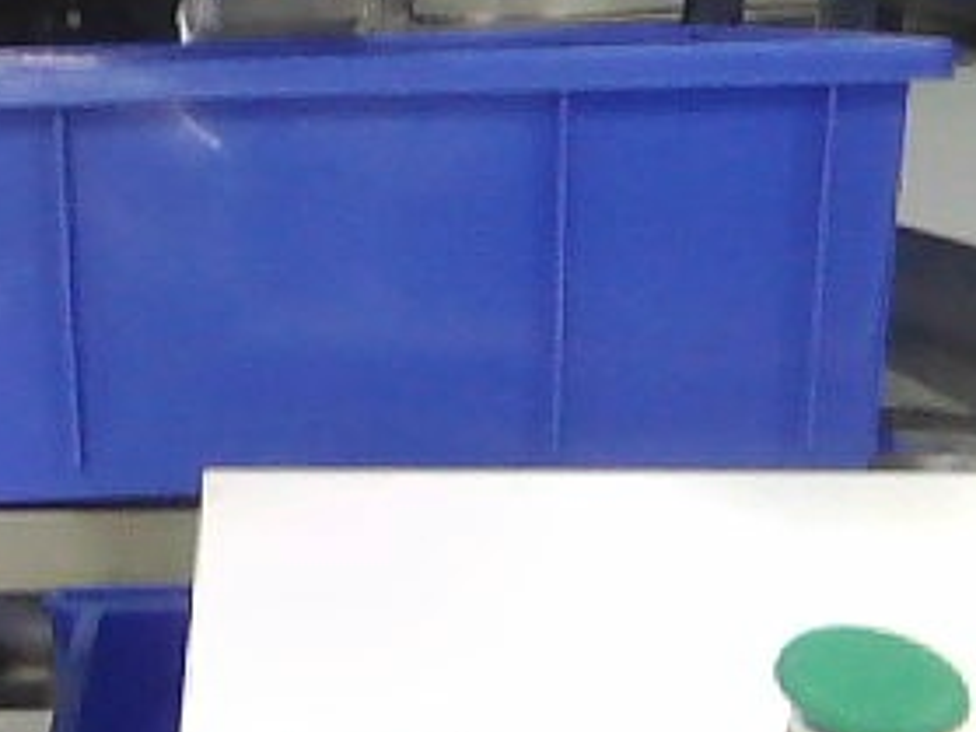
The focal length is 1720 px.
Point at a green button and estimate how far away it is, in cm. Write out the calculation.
Pixel: (876, 691)
Edges: (781, 688), (967, 688)
Size in pixels = 967 - 781 = 186 px
True size ~ 3.6 cm
Depth = focal length * true size / size in pixels = 1720 * 3.6 / 186 = 33.3 cm
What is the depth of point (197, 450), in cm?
67.2
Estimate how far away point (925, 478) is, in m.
0.583
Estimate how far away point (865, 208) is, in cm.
65.4
